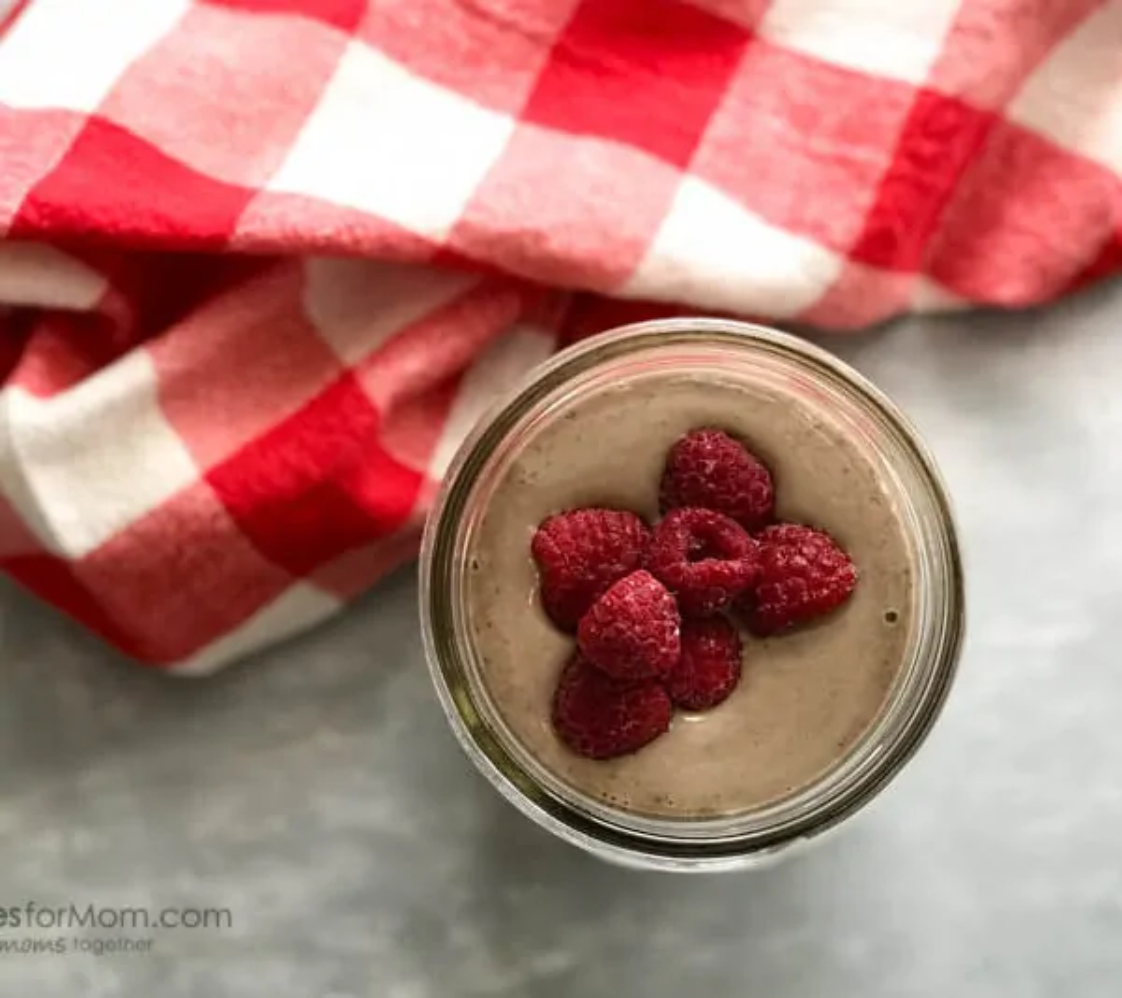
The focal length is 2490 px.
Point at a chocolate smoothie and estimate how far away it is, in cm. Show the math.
Location: (778, 671)
Opposite edges: (550, 421), (842, 754)
Size in pixels = √((842 − 550)² + (754 − 421)²) = 443 px
Physical size ≈ 7.0 cm
Distance = focal length × physical size ÷ size in pixels = 2490 × 7.0 ÷ 443 = 39.3 cm
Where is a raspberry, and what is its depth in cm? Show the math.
Location: (584, 557)
Opposite edges: (543, 604), (629, 513)
Size in pixels = √((629 − 543)² + (604 − 513)²) = 125 px
Physical size ≈ 1.9 cm
Distance = focal length × physical size ÷ size in pixels = 2490 × 1.9 ÷ 125 = 37.8 cm
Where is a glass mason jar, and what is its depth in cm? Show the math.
Location: (900, 698)
Opposite edges: (672, 869), (717, 320)
Size in pixels = √((717 − 672)² + (869 − 320)²) = 551 px
Physical size ≈ 8.8 cm
Distance = focal length × physical size ÷ size in pixels = 2490 × 8.8 ÷ 551 = 39.8 cm
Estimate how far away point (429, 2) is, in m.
0.428
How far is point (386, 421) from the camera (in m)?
0.431
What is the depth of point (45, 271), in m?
0.417
